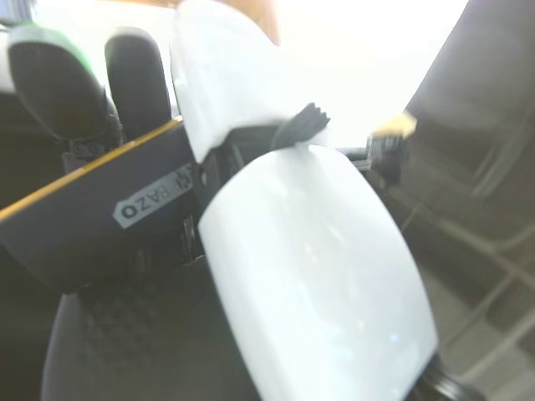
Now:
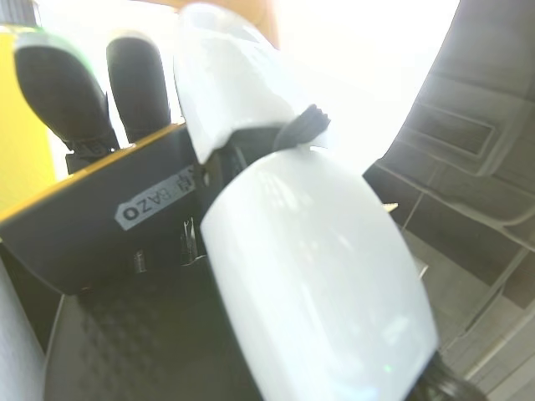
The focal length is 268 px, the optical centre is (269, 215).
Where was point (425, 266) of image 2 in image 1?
hidden
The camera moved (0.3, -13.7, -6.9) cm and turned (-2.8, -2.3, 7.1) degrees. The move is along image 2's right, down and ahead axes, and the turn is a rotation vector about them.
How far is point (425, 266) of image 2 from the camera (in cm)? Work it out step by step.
In image 1: hidden, so can't triangulate
Depth ≈ 263.7 cm
